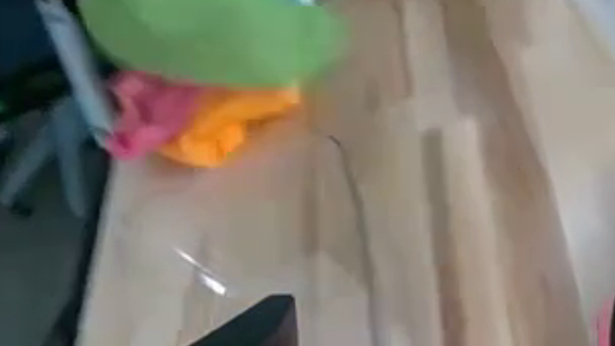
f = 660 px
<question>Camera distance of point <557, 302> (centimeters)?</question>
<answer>37.9</answer>
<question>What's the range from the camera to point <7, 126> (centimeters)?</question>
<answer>86.9</answer>
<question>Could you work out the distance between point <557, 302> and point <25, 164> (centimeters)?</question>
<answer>224.4</answer>
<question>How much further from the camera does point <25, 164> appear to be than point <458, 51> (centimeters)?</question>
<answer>181.1</answer>
